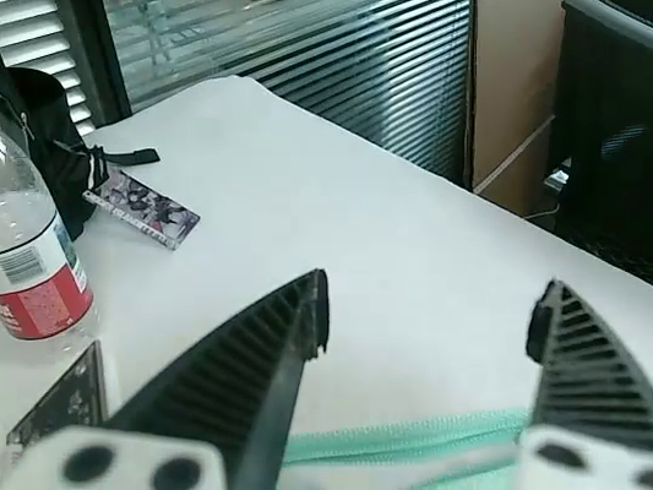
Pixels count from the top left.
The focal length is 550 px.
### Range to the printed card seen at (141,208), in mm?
around 530 mm

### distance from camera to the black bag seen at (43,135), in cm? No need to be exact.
around 46 cm

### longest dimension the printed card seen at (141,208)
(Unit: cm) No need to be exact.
around 9 cm

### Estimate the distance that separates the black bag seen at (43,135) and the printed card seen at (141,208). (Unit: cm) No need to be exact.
around 11 cm

